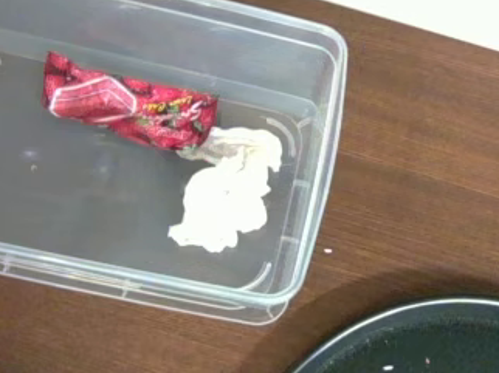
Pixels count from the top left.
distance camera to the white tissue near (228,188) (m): 0.362
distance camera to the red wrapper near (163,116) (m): 0.380
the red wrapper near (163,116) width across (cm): 4.5
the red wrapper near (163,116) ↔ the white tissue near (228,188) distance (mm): 79
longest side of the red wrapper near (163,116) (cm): 13.2
